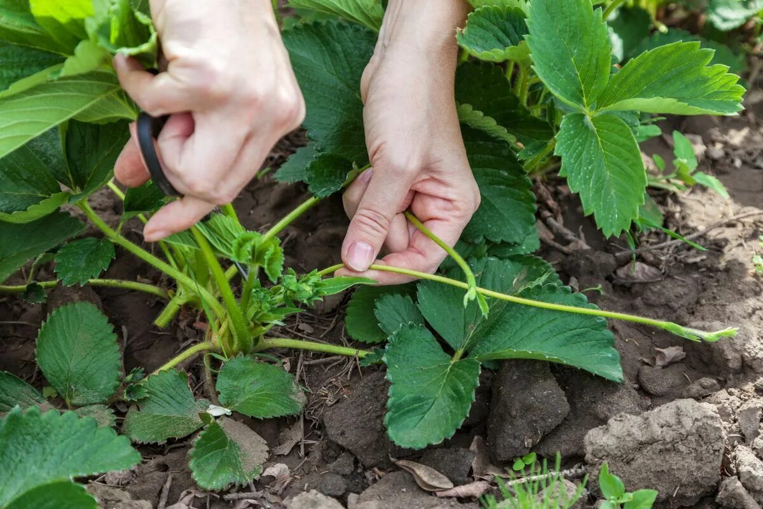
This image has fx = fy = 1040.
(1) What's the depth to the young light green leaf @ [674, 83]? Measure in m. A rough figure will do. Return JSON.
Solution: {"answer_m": 0.77}
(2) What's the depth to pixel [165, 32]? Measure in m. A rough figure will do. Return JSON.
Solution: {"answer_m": 0.64}
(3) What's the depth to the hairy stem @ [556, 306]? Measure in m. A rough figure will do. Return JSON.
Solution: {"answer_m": 0.76}
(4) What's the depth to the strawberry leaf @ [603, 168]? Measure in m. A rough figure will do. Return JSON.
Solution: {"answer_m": 0.77}
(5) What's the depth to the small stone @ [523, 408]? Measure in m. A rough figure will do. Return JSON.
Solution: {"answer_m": 0.75}
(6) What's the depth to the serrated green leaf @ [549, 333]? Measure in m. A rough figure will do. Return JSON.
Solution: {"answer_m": 0.77}
